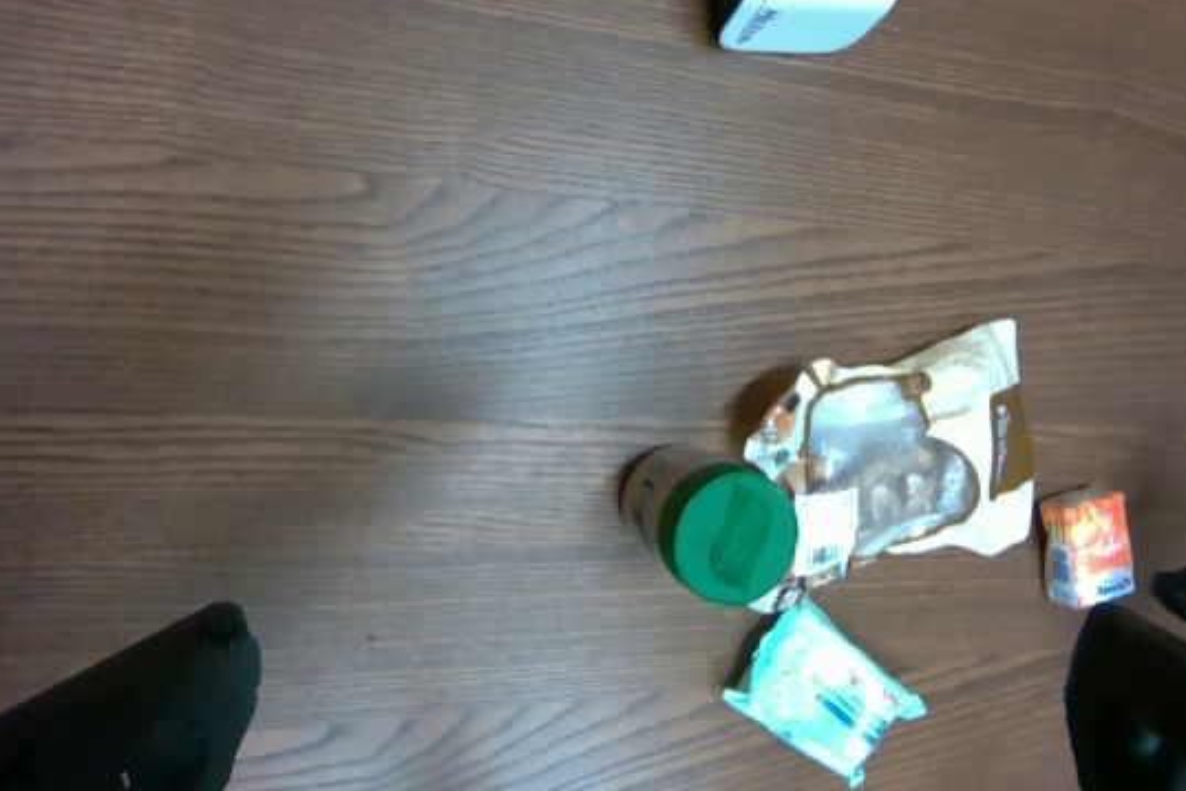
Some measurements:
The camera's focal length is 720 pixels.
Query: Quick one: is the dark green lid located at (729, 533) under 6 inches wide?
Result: Yep.
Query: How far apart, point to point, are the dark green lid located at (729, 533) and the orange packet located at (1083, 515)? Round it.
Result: 12 inches.
